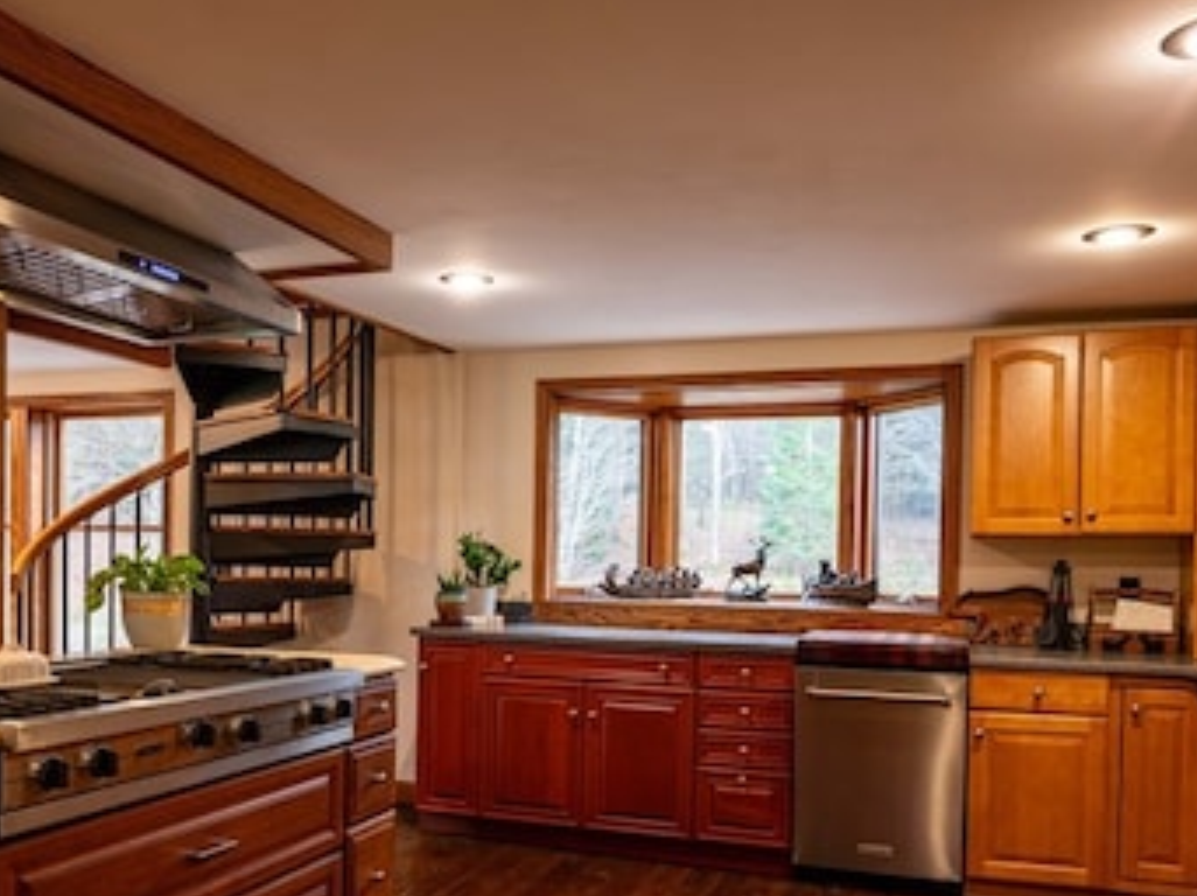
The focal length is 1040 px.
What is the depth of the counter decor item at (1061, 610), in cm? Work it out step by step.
Edge pixels: (1058, 558), (1058, 651)
Real size ≈ 37.1 cm
Size in pixels = 651 − 558 = 93 px
Distance from the camera = focal length × real size ÷ size in pixels = 1040 × 37.1 ÷ 93 = 414.9 cm
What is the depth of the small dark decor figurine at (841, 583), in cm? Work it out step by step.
Edge pixels: (809, 578), (873, 604)
Real size ≈ 31.3 cm
Size in pixels = √((873 − 809)² + (604 − 578)²) = 69 px
Distance from the camera = focal length × real size ÷ size in pixels = 1040 × 31.3 ÷ 69 = 471.8 cm
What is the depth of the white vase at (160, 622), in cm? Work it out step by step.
Edge pixels: (122, 622), (191, 622)
Real size ≈ 21.3 cm
Size in pixels = 191 − 122 = 69 px
Distance from the camera = focal length × real size ÷ size in pixels = 1040 × 21.3 ÷ 69 = 321.0 cm
